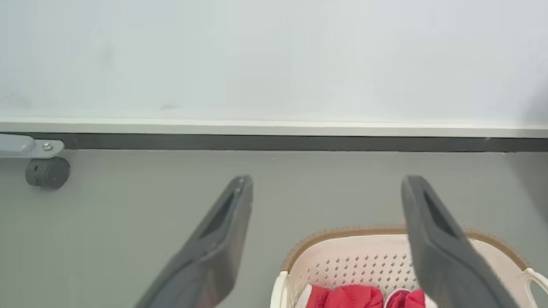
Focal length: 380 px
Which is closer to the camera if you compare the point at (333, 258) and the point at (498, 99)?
point at (333, 258)
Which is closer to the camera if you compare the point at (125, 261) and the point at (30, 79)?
point at (125, 261)
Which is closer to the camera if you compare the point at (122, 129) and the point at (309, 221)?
point at (309, 221)
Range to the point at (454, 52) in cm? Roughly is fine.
61
